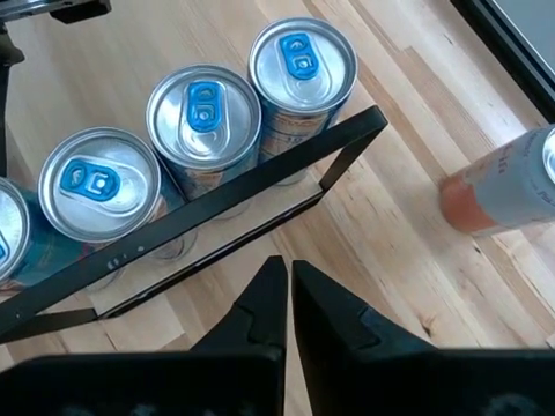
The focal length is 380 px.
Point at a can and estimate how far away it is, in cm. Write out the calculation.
Location: (204, 113)
Endpoints: (156, 151), (256, 97)
Size in pixels = √((256 - 156)² + (151 - 97)²) = 114 px
Physical size ≈ 5.1 cm
Depth = focal length · physical size / size in pixels = 380 · 5.1 / 114 = 17.0 cm
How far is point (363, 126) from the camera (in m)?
0.171
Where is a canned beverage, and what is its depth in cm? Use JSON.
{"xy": [548, 177], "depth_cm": 23.3}
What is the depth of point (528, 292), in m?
0.338
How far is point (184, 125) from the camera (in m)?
0.168
